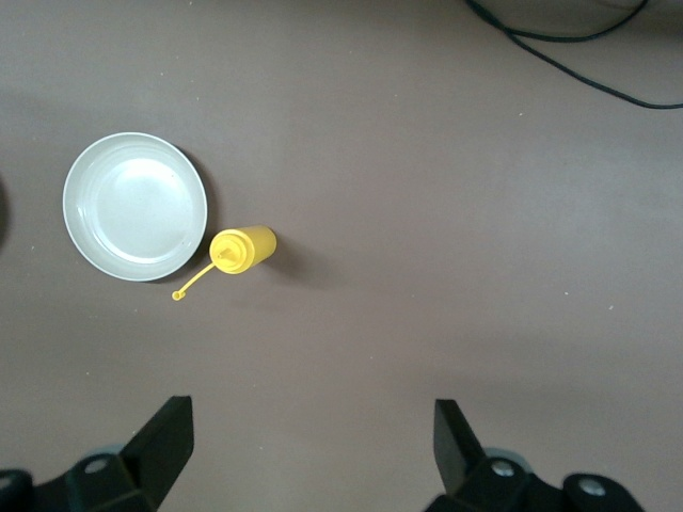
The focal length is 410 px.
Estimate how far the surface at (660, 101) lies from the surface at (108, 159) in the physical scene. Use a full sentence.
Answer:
The Euclidean distance from the surface at (108, 159) to the surface at (660, 101) measures 735 millimeters.
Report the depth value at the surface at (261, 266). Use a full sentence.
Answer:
The distance from the camera to the surface at (261, 266) is 575 millimeters.
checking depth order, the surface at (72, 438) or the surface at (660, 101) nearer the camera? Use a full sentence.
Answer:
Of the surface at (72, 438) and the surface at (660, 101), the camera is closer to the surface at (660, 101).
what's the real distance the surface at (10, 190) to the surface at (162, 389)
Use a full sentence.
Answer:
A straight line from the surface at (10, 190) to the surface at (162, 389) would be 357 millimeters long.
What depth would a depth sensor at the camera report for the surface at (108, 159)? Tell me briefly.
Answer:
The depth of the surface at (108, 159) is 557 millimeters.
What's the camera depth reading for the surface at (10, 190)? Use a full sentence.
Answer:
Along the camera's viewing axis, the surface at (10, 190) is 580 millimeters out.
